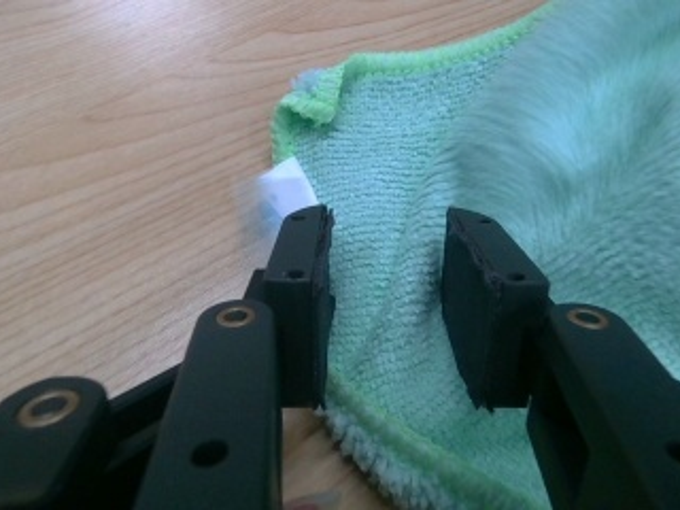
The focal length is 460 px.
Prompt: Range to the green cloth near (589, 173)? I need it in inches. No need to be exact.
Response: 4 in

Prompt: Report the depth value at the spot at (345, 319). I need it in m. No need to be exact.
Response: 0.10 m

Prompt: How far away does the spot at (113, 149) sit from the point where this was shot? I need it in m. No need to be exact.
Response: 0.12 m

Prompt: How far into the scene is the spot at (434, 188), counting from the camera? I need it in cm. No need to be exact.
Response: 11 cm

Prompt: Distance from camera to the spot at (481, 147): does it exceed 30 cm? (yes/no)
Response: no

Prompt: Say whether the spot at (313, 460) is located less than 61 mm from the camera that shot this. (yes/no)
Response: no

